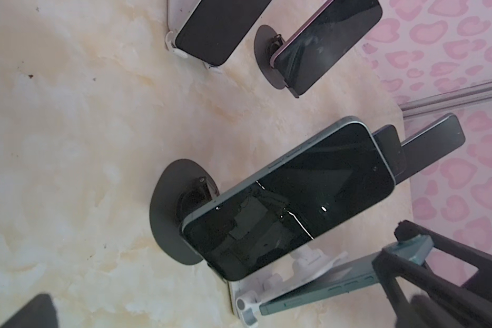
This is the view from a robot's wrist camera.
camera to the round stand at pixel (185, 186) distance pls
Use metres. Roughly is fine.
Roughly 0.32 metres

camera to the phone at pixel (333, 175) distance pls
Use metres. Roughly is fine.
Roughly 0.24 metres

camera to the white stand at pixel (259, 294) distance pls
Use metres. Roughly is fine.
Roughly 0.35 metres

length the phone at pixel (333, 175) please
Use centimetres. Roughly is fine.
Roughly 14 centimetres

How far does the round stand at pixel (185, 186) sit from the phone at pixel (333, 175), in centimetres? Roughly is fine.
Roughly 14 centimetres

